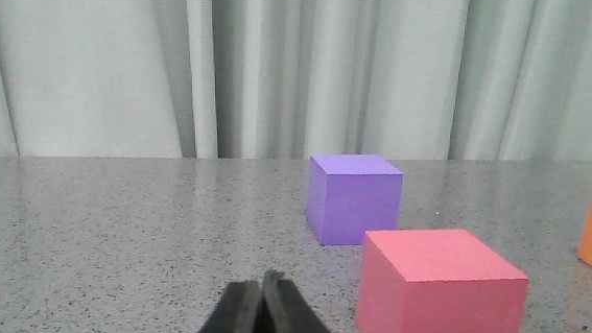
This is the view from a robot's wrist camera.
Prompt: Tell me if the purple cube at (354, 187) would slide into a 100 mm opening without touching the sides. Return a boolean.
Response: true

